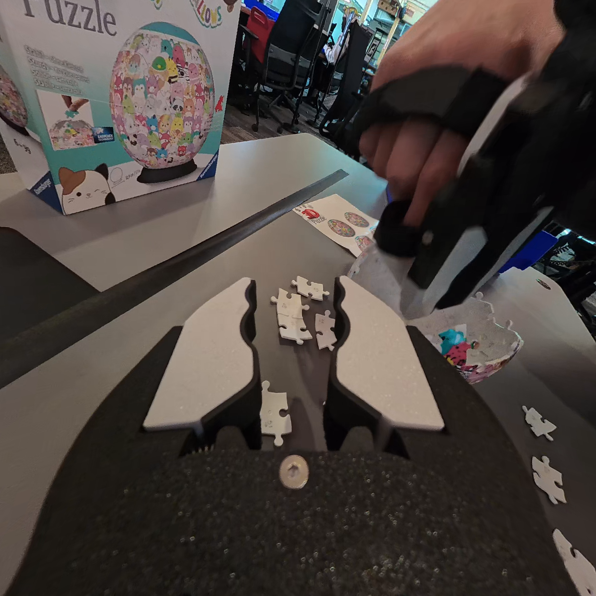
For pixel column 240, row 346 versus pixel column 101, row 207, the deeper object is pixel column 101, row 207.
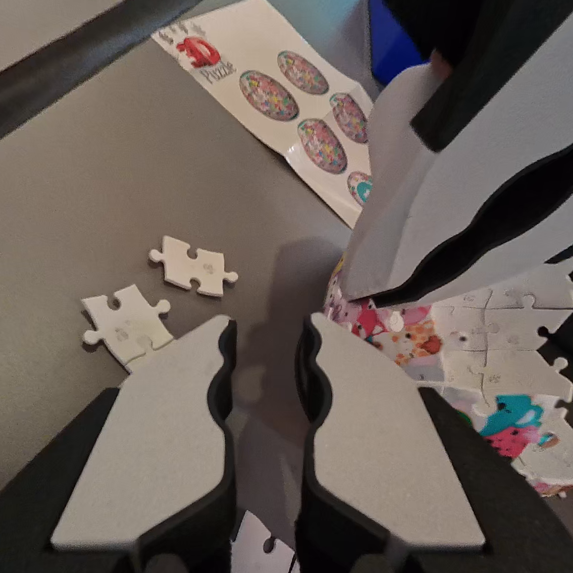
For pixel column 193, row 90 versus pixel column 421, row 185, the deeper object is pixel column 193, row 90.
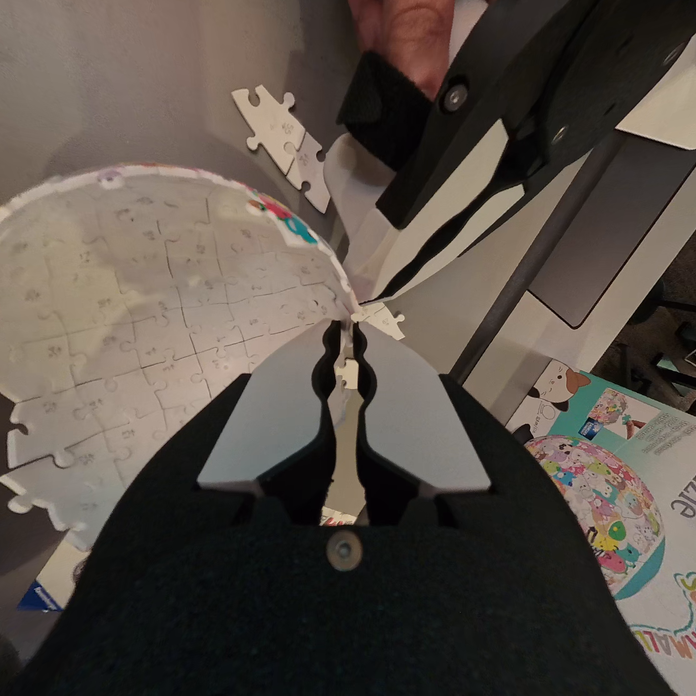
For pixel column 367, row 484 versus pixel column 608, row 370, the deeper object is pixel column 608, row 370.
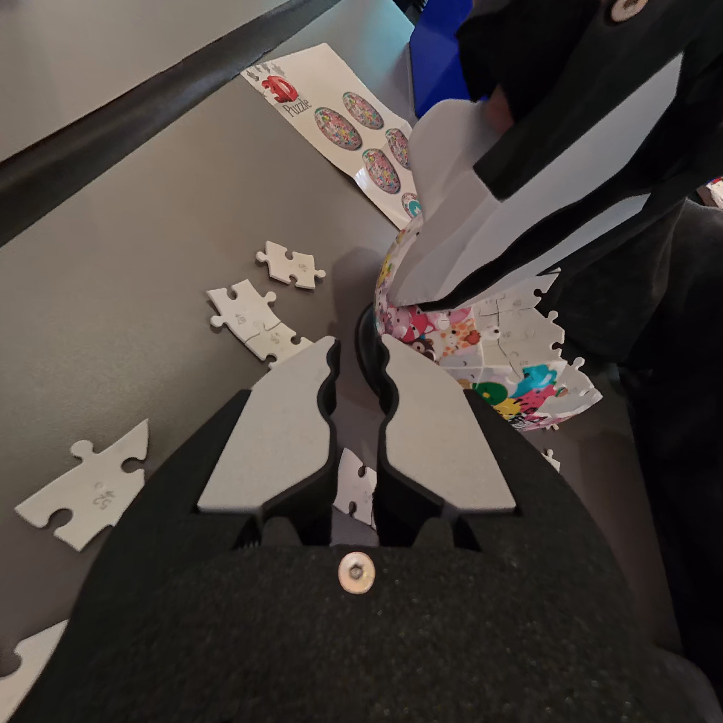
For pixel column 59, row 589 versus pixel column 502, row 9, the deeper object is pixel column 59, row 589.
